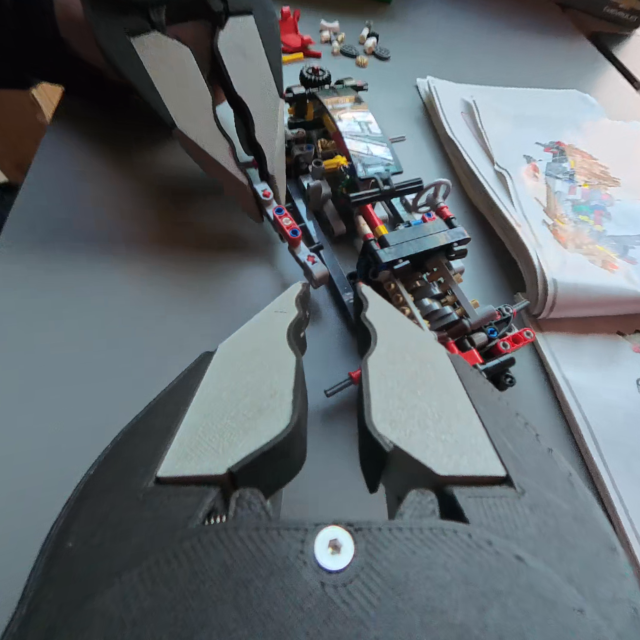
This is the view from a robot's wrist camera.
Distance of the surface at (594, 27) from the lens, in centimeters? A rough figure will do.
45 centimeters
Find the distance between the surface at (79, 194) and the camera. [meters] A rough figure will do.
0.22 meters
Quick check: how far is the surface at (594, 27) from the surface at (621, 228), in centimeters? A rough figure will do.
45 centimeters
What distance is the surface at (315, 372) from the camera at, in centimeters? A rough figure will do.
18 centimeters
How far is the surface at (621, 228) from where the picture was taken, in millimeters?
221 millimeters
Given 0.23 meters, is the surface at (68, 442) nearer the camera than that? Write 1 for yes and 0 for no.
1
